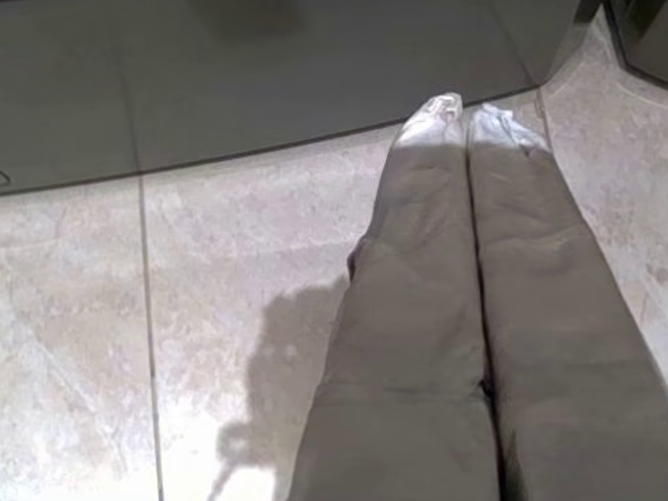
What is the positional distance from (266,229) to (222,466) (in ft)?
0.616

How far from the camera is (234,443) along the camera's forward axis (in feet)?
2.251

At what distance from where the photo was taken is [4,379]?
0.708 m

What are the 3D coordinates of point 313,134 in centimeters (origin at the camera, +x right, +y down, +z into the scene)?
(-1.6, -9.5, 71.3)

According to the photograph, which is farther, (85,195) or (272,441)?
(85,195)

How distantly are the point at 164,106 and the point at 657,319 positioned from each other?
16.19 inches

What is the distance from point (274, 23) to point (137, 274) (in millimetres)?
278

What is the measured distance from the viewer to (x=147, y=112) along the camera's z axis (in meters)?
0.612

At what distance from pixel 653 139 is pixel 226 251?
369 millimetres

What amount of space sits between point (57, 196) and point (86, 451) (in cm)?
20.7

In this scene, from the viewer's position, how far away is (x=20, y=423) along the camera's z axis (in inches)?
27.55

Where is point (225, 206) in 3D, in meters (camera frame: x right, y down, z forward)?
(-0.089, -0.038, 0.731)

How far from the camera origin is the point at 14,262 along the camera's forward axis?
2.394 feet

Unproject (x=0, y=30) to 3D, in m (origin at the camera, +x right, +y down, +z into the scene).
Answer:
(-0.181, -0.121, 0.482)

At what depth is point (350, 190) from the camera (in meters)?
0.727

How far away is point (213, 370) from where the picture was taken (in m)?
0.700

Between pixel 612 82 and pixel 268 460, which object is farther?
pixel 612 82

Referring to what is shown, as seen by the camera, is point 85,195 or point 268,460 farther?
point 85,195

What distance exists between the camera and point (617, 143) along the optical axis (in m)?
0.725

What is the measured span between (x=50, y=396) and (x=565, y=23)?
0.482m

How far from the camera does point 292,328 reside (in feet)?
2.313
